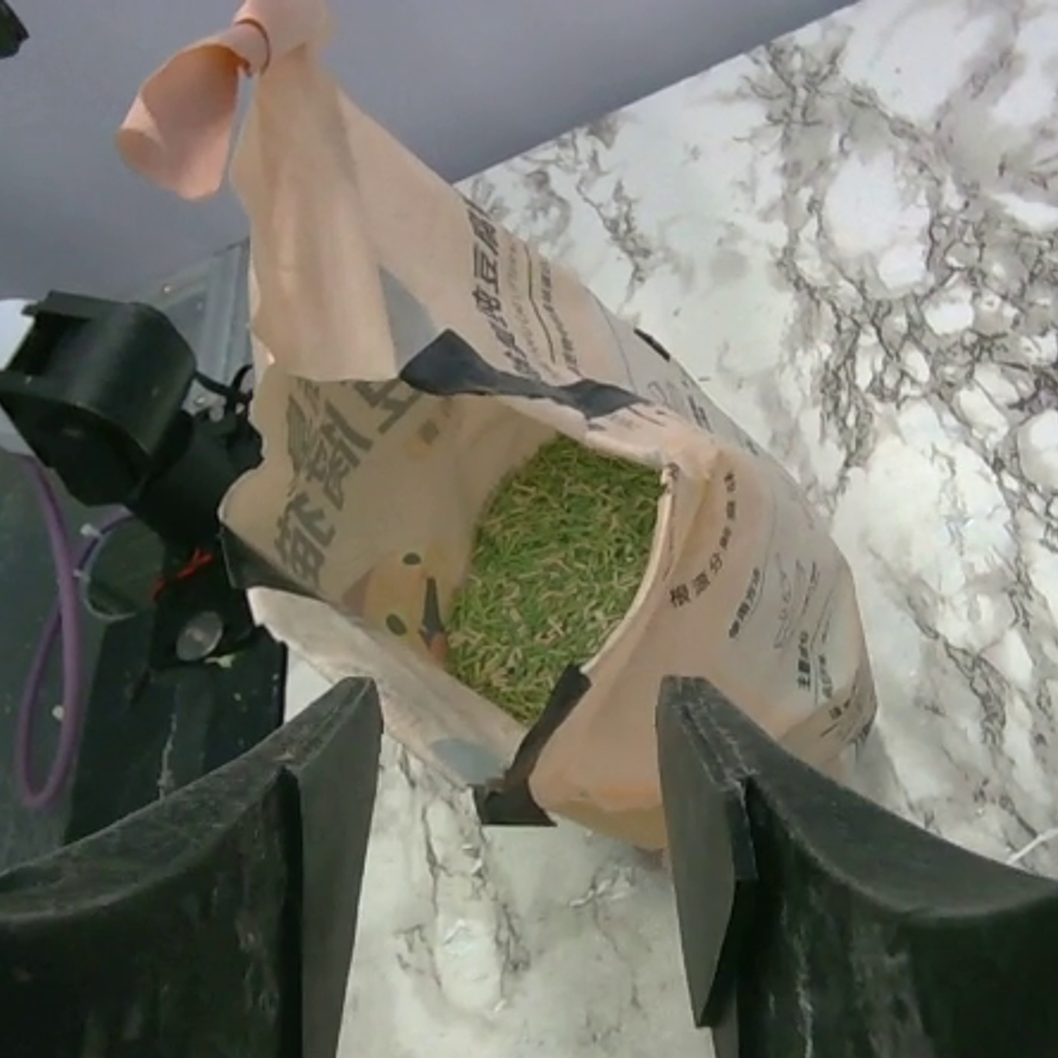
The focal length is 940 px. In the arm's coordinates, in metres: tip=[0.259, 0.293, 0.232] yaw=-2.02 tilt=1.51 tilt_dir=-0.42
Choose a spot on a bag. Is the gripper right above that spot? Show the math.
Bag: pixel (427, 346)
Going straight down, the gripper lands at: (765, 981)
Error right in the picture ≈ -0.023 m
Error up in the picture ≈ 0.092 m
Picture right, in the arm's axes = (cos(yaw), sin(yaw)) = (cos(-2.02), sin(-2.02)) = (-0.434, -0.901)
Picture up, in the arm's axes = (-sin(yaw), cos(yaw)) = (0.901, -0.434)
Move = error right · picture right + error up · picture up = -0.023 · (-0.434, -0.901) + 0.092 · (0.901, -0.434) = (0.093, -0.019) m
Target = tip + move = (0.259, 0.293) + (0.093, -0.019) = (0.352, 0.274) m
Distance to move = √(0.093² + (-0.019)²) = 0.095 m
Lined up (within 0.02 m)? 0.095 ≥ 0.02, so no
